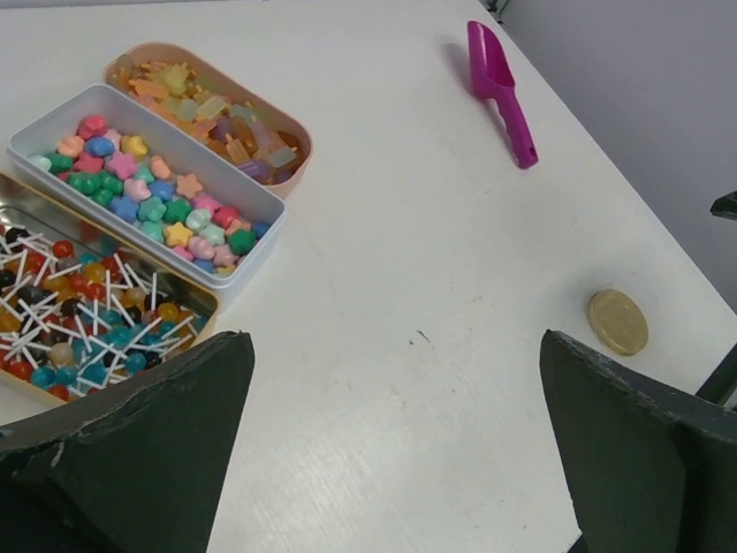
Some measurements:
1. Check whether the point at (93, 89) lies at a greater depth than the point at (577, 498). Return a boolean.
true
2. Need the farther of the point at (441, 240) and the point at (61, 280) from the camera.
the point at (441, 240)
3. Which one is closer up, the point at (229, 202) or the point at (622, 191)?
the point at (229, 202)
4. Tell me the distance from the viewpoint to the point at (311, 304).
0.463 metres
